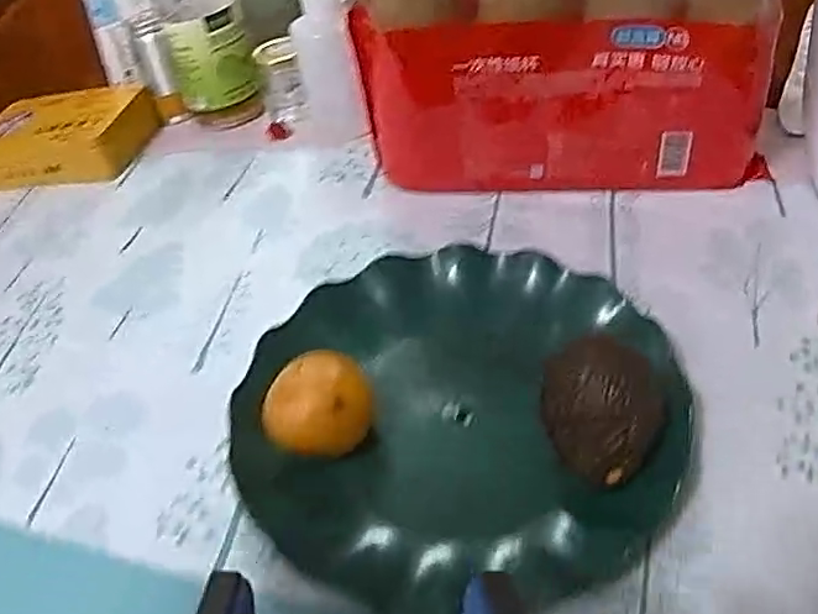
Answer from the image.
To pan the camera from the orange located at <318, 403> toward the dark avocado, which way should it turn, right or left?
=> right
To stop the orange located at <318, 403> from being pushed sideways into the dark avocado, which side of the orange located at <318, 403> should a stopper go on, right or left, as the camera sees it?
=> right
